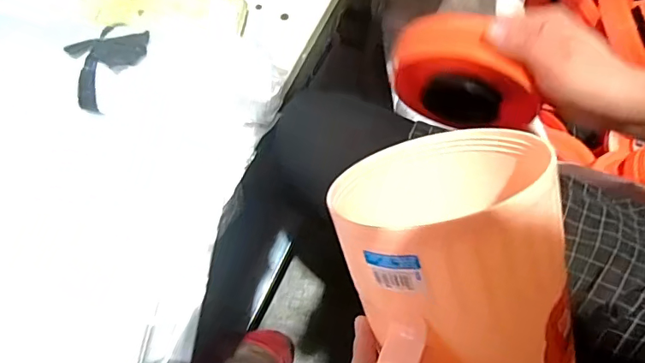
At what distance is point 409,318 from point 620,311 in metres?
0.218

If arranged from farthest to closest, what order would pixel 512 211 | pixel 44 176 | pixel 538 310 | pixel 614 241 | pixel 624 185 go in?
pixel 624 185 → pixel 44 176 → pixel 614 241 → pixel 538 310 → pixel 512 211

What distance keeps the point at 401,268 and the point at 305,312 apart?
81.9 cm

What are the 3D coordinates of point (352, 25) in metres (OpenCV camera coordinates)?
(0.066, -0.351, 1.078)

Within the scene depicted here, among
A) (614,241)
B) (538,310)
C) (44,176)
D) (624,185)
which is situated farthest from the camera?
(624,185)

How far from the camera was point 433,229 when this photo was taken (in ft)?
0.764

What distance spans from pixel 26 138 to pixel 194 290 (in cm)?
23.3

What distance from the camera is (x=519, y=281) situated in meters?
0.247

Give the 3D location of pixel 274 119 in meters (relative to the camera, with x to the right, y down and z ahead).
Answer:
(-0.048, -0.061, 0.473)

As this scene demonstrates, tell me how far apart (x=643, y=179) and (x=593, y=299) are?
0.946ft

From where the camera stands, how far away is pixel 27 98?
0.479 meters

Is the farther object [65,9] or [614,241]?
[65,9]

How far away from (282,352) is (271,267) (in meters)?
0.165

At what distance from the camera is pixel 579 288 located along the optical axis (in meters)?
0.388

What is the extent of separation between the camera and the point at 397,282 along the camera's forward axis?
0.257 meters

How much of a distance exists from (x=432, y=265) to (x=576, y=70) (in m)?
0.206

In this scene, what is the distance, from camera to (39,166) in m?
0.471

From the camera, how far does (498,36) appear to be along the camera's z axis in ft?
1.149

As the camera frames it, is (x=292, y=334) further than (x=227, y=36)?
Yes

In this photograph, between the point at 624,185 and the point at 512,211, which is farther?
the point at 624,185

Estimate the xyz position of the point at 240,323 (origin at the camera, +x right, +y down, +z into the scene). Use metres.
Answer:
(-0.147, 0.254, 0.860)

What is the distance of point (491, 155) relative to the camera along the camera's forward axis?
34.5 cm

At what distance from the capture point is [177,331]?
1.371 ft
